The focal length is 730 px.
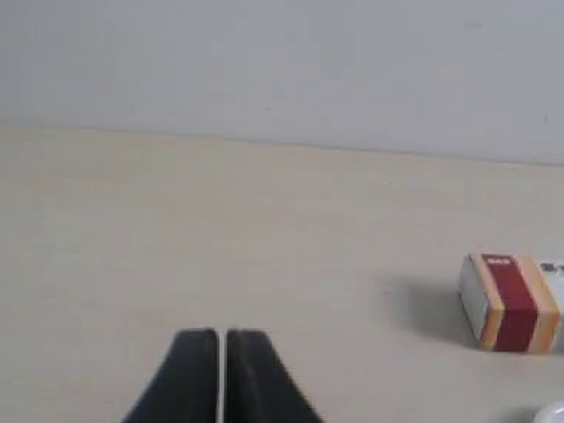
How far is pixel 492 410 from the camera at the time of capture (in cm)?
41.7

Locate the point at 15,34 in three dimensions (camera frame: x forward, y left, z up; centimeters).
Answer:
(65.7, 24.6, 16.4)

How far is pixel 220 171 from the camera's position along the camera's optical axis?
0.64m

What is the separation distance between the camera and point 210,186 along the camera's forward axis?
0.62 m

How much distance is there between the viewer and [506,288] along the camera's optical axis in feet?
1.52

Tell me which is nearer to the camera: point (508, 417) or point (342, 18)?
point (508, 417)

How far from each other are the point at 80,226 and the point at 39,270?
0.06 m

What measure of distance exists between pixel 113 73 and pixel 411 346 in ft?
1.26

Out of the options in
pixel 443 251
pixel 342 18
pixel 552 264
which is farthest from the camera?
pixel 342 18

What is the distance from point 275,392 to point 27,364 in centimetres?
35.2

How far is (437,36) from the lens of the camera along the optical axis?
641 mm

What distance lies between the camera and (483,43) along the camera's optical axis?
64.3cm

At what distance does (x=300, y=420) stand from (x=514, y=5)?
601 millimetres

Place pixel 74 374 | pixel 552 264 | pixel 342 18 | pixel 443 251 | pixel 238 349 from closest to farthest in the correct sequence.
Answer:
pixel 238 349
pixel 74 374
pixel 552 264
pixel 443 251
pixel 342 18

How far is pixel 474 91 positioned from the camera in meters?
0.67

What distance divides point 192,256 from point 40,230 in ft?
0.39

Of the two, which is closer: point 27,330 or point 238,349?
point 238,349

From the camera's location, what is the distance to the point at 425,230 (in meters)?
0.58

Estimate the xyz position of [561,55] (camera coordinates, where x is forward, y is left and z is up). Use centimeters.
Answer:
(64.6, -23.7, 13.3)

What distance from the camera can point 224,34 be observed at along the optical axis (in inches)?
25.47

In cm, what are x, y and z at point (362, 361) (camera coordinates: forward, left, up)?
(44.1, -4.7, -8.8)

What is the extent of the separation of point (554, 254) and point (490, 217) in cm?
6.0
